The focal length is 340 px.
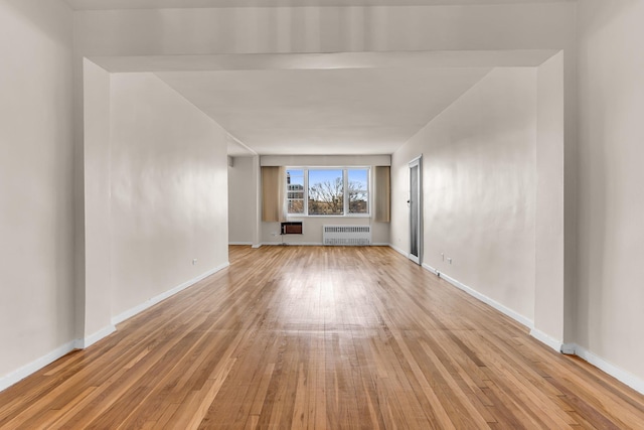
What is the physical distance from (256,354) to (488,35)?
3003mm

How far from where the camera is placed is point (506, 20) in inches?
104

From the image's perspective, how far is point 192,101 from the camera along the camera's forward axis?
4918mm

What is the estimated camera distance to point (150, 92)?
390cm

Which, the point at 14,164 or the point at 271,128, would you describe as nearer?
the point at 14,164

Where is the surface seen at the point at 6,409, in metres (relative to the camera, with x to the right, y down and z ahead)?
(-1.70, 1.05, 1.85)

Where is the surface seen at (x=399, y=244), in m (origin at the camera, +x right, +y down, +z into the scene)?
(2.06, 0.77, 9.07)

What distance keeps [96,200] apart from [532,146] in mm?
3831

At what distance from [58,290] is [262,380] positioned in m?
1.69

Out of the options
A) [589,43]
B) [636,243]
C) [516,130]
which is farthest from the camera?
[516,130]

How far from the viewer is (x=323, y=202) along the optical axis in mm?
10938

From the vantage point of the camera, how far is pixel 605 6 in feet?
7.62

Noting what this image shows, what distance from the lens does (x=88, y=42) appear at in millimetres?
2730

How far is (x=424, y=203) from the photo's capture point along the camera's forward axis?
670cm

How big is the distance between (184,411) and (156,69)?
272 centimetres

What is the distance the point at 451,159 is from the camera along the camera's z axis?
17.0 feet

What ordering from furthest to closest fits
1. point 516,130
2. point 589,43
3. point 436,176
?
point 436,176 > point 516,130 > point 589,43

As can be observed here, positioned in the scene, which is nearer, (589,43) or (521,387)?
(521,387)

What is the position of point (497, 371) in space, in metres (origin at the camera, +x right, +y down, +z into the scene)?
(1.17, 1.04, 2.29)

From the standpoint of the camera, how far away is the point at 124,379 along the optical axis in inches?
86.6

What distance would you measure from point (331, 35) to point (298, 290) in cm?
316

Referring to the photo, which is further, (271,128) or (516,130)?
(271,128)

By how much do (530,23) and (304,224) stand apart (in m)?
8.62
